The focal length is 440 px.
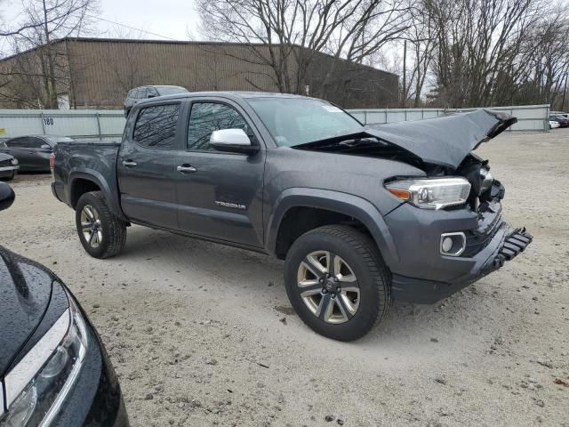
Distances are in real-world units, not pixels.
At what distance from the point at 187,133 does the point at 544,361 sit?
3.41 metres

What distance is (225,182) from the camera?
3.71 metres

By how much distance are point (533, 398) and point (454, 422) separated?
0.55 metres

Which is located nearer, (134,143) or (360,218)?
(360,218)

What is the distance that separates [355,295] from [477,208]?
3.71ft

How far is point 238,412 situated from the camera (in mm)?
2514

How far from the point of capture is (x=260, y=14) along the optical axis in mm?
30875

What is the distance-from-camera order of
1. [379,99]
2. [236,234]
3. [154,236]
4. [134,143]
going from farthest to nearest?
[379,99] > [154,236] > [134,143] > [236,234]

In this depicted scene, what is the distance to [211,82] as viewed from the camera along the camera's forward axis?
4169cm

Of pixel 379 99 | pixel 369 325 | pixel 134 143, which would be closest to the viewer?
pixel 369 325

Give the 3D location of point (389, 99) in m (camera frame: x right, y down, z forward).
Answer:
(11.27, -12.22, 47.25)

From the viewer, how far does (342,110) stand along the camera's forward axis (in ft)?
15.5

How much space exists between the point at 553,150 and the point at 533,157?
3.27 metres

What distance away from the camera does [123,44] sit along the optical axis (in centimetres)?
3928

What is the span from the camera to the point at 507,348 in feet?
10.2

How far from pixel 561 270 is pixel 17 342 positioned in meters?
4.74

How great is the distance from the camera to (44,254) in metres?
5.52

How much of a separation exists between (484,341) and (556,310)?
88 centimetres

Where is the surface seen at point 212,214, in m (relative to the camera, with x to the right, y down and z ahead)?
(-0.64, 0.01, 3.88)

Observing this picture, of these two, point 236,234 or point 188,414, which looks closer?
point 188,414

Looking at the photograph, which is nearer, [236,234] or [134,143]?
[236,234]

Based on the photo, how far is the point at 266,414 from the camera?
249 centimetres

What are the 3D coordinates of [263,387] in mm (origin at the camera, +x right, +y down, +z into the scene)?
(-130, 1078, 2738)
